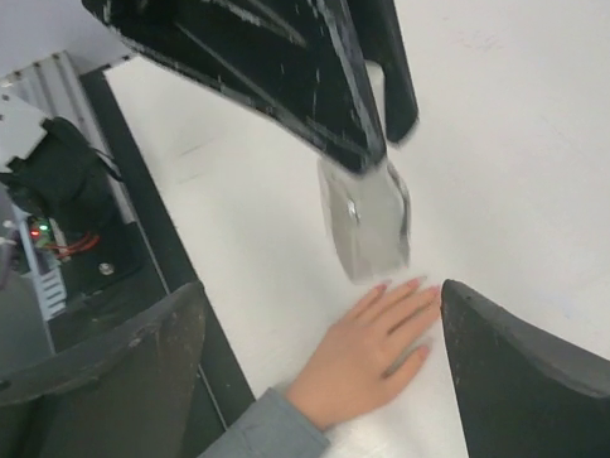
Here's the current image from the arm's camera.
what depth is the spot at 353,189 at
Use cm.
14.0 cm.
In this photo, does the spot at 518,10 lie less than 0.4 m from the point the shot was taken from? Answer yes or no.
No.
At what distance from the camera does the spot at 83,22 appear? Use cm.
74.5 cm.
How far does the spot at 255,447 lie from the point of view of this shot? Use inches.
15.8 in.
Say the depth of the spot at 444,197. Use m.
0.548 m.
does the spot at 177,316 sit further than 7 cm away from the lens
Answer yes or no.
Yes.
